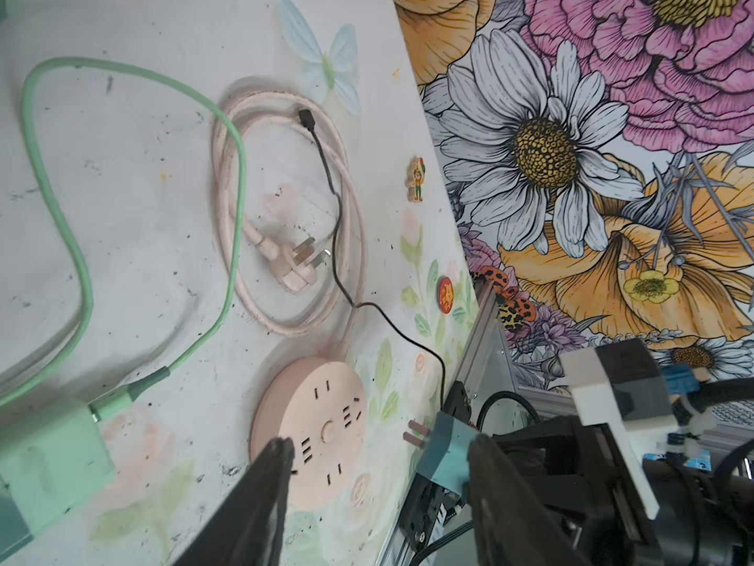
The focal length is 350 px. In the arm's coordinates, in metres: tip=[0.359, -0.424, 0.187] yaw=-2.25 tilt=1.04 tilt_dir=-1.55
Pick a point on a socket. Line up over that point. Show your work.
Socket: at (321, 439)
Going straight down, the gripper lands at: (143, 384)
Offset right in the image ≈ 0.121 m
Offset up in the image ≈ -0.057 m
Image right, in the arm's axes = (cos(yaw), sin(yaw)) = (cos(-2.25), sin(-2.25)) = (-0.628, -0.778)
Image up, in the arm's axes = (-sin(yaw), cos(yaw)) = (0.778, -0.628)
Move = offset right × image right + offset up × image up = 0.121 × (-0.628, -0.778) + (-0.057) × (0.778, -0.628) = (-0.120, -0.058) m
Goal = tip + move = (0.359, -0.424) + (-0.120, -0.058) = (0.239, -0.482) m
Length of the move = √((-0.120)² + (-0.058)²) = 0.133 m
Lined up before the move (within 0.02 m)? 0.133 ≥ 0.02, so no
